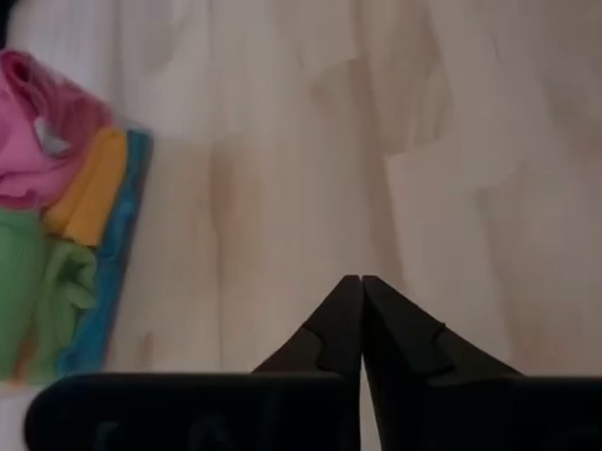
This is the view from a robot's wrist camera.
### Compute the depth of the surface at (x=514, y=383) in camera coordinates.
3.5 centimeters

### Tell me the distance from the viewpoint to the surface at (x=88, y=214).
31.3 centimeters

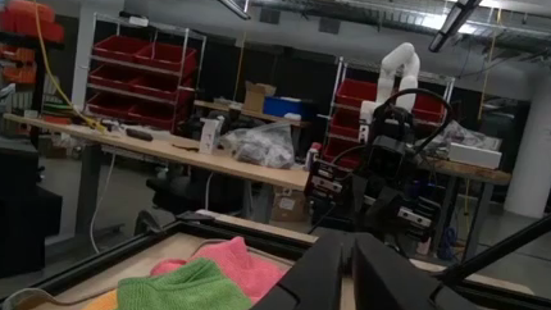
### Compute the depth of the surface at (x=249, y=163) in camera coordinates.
254.4 centimeters

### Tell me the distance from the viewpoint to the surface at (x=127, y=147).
226.3 centimeters

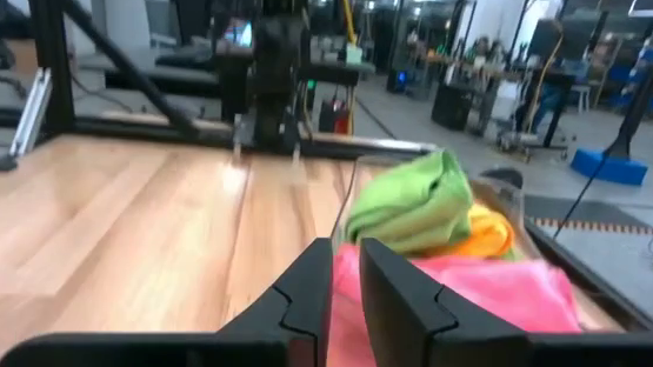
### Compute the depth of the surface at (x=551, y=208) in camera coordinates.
285.7 centimeters

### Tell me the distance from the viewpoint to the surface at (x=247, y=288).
35.2 centimeters

